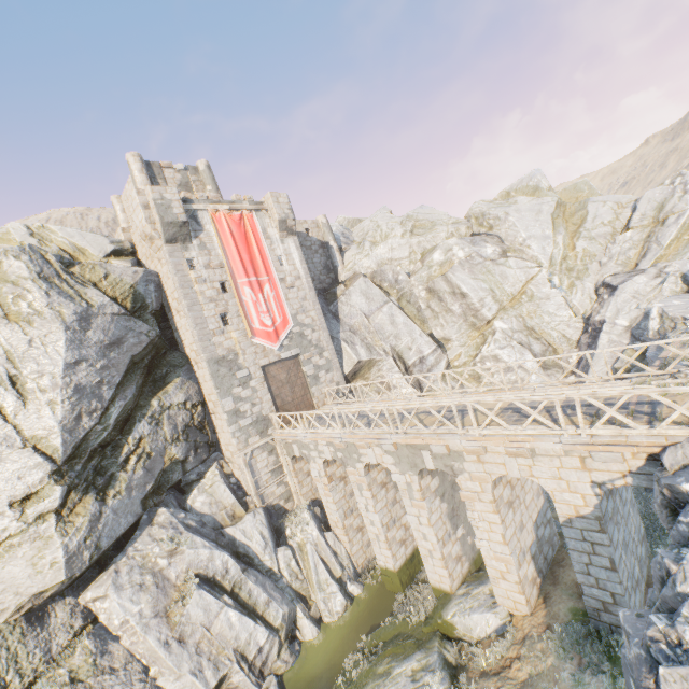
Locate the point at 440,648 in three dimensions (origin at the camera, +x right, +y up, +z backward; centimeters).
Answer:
(338, -1068, -1210)

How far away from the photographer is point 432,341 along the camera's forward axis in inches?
1084

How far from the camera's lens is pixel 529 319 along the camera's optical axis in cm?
2569

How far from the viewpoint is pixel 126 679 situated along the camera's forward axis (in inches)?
491

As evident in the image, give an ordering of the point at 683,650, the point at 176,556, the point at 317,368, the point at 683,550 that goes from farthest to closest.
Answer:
the point at 317,368 > the point at 176,556 > the point at 683,550 > the point at 683,650

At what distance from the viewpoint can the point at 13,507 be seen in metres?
12.4

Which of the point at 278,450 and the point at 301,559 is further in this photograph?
the point at 278,450

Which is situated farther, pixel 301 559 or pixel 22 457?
pixel 301 559

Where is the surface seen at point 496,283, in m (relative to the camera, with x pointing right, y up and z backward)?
(11.94, 4.77, -27.00)

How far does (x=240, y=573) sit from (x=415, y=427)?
1044cm

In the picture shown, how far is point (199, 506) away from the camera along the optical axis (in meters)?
17.5

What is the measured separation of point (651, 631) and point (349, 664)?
45.0 ft

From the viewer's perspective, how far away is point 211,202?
20422 mm

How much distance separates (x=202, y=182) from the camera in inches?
1021

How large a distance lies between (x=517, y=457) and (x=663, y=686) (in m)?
7.12

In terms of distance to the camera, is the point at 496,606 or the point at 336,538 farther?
the point at 336,538

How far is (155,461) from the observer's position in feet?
54.2

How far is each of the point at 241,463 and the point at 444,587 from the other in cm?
1135

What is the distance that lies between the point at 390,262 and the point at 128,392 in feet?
74.3

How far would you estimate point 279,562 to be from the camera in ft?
56.9

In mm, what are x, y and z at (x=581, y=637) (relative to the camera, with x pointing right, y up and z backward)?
(6923, -8556, -10047)

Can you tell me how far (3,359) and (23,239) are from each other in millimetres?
7853

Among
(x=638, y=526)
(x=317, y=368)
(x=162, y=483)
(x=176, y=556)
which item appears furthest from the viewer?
(x=317, y=368)
